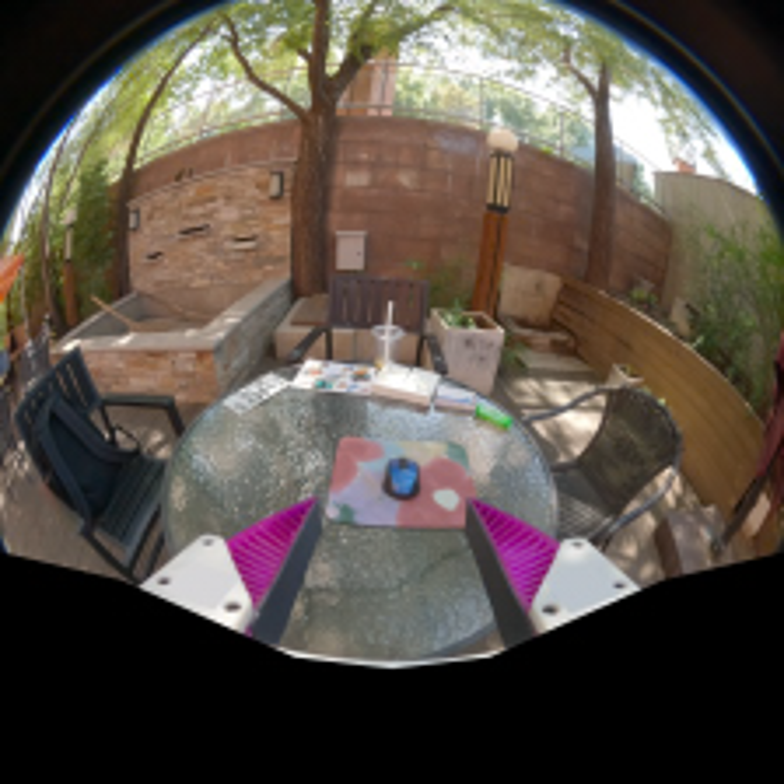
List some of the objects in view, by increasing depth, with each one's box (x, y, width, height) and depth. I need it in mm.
- blue computer mouse: [382, 458, 38, 42]; 487 mm
- colorful mouse pad: [326, 438, 150, 90]; 496 mm
- green marker: [476, 402, 35, 28]; 701 mm
- open book: [371, 364, 70, 42]; 770 mm
- clear plastic cup: [371, 326, 31, 45]; 815 mm
- black metal chair: [522, 388, 160, 162]; 822 mm
- black metal chair: [287, 276, 161, 98]; 1418 mm
- wooden lamp post: [469, 130, 49, 188]; 1647 mm
- white stone planter: [430, 308, 74, 88]; 2002 mm

